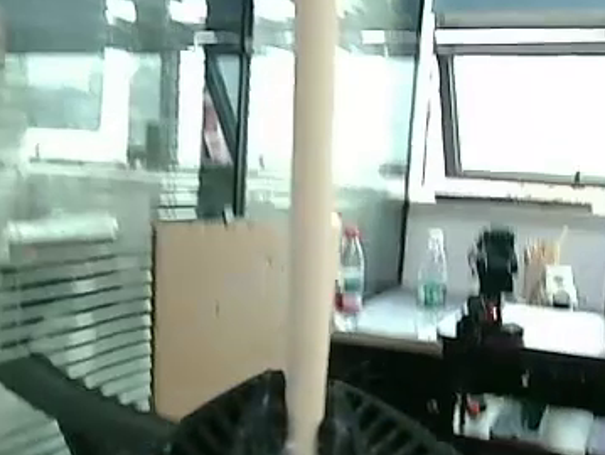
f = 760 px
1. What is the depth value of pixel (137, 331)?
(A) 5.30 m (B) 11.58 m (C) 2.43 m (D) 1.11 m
(D)
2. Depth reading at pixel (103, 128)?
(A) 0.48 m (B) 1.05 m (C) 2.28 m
(B)
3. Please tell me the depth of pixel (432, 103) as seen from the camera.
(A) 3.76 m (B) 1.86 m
(B)
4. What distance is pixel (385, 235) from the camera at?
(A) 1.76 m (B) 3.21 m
(A)
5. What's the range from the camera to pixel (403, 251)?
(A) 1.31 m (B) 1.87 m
(B)
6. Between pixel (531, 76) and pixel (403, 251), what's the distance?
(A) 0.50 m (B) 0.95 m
(A)
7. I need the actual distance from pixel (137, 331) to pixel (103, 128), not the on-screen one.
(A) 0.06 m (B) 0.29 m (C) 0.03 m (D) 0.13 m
(B)
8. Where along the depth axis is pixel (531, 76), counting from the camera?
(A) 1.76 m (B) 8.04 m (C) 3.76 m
(A)
